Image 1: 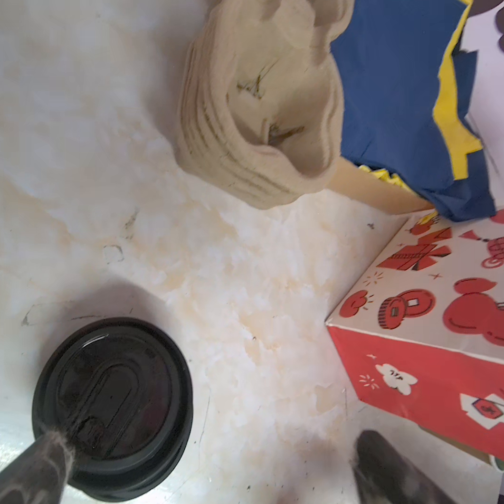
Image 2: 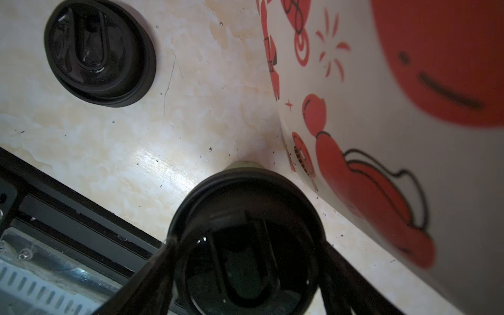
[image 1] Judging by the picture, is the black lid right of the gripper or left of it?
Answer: Left.
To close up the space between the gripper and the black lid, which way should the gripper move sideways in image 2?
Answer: Left.
